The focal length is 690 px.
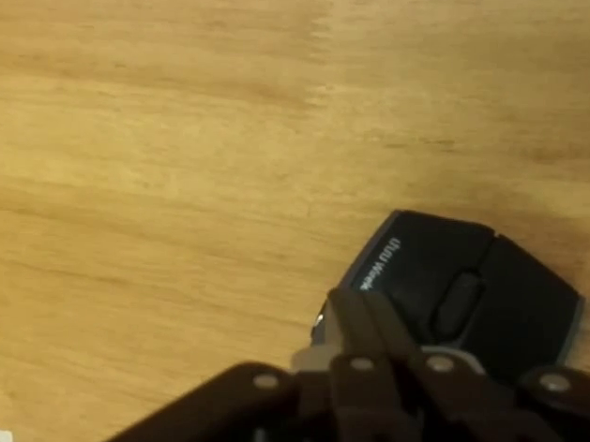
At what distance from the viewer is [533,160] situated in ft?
0.634

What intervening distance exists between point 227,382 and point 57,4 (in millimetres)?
164

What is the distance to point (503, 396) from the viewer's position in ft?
0.413

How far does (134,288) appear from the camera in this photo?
0.233 meters

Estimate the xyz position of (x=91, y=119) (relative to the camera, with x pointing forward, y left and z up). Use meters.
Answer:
(0.230, 0.069, 0.034)

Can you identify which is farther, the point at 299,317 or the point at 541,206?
the point at 299,317

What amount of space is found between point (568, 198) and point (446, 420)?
10.2 cm

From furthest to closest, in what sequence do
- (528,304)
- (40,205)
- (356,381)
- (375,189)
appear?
1. (40,205)
2. (375,189)
3. (528,304)
4. (356,381)

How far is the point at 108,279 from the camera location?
236mm

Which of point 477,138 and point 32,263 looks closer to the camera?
point 477,138

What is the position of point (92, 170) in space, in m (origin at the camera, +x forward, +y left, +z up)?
(0.232, 0.070, 0.017)

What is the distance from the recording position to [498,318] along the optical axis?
0.173 metres

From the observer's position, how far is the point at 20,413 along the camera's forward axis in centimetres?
25.4

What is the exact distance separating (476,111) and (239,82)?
0.070m

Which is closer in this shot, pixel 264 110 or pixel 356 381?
pixel 356 381

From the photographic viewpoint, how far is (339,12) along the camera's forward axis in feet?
0.666

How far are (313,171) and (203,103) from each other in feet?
0.137

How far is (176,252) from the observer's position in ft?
0.745

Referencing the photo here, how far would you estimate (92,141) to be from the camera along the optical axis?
0.231m

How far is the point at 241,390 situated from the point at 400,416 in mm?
27

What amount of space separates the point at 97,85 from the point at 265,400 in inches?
5.92

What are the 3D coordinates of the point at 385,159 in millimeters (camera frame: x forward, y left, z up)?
(204, -26, 18)

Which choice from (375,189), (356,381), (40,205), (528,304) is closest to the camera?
(356,381)
